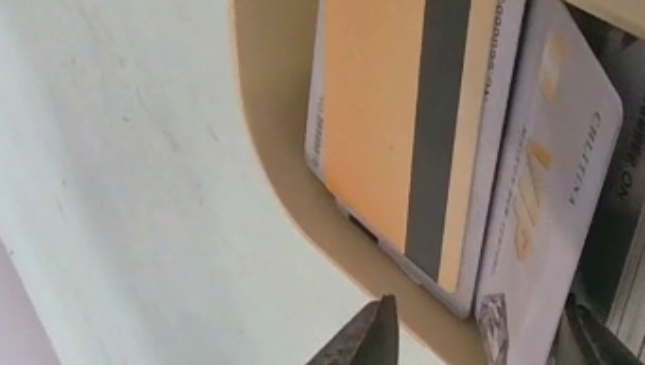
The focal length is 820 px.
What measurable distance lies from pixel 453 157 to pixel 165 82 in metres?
0.24

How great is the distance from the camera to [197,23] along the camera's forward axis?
342 mm

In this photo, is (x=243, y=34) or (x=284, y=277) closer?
(x=243, y=34)

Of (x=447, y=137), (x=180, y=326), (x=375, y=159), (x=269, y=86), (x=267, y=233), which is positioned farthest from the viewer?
(x=180, y=326)

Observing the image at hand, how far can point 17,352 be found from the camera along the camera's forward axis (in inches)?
38.90

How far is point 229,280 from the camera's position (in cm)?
42.0

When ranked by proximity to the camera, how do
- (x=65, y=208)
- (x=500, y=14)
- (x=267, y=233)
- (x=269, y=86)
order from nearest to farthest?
(x=500, y=14) < (x=269, y=86) < (x=267, y=233) < (x=65, y=208)

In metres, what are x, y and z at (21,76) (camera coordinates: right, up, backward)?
(-0.199, 0.071, -0.607)

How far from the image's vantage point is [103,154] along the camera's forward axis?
1.706ft

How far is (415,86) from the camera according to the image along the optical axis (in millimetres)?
176

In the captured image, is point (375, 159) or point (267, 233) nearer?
point (375, 159)

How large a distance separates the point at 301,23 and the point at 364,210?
5.0cm

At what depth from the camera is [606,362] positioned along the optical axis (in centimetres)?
10.3

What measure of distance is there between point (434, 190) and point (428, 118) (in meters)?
0.02

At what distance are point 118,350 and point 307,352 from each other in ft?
1.17

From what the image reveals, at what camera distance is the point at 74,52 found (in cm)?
48.9

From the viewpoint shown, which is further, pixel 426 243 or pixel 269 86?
pixel 269 86

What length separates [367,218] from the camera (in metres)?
0.21

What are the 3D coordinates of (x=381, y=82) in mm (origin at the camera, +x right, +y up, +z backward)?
(14, 23, -188)

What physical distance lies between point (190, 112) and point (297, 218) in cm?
16.5

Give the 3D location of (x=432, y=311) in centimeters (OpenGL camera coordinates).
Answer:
(2.7, -3.1, -19.7)

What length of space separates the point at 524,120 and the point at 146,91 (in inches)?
11.61

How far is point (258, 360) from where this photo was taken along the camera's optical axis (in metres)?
0.43
